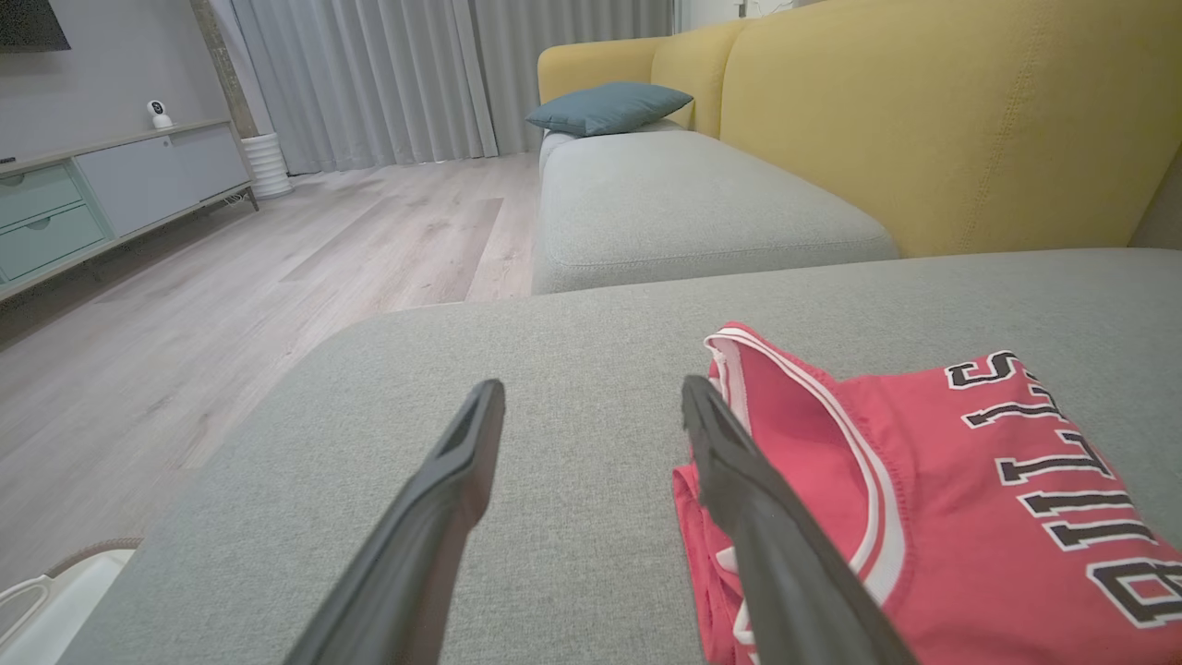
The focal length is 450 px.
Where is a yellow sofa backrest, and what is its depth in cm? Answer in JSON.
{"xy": [979, 116], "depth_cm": 56.4}
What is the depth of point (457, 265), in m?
1.60
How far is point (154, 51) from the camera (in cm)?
225.3
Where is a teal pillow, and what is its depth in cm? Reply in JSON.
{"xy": [609, 109], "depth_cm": 158.7}
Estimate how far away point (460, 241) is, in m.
1.81
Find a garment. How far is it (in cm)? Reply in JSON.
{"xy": [966, 500], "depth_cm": 19.9}
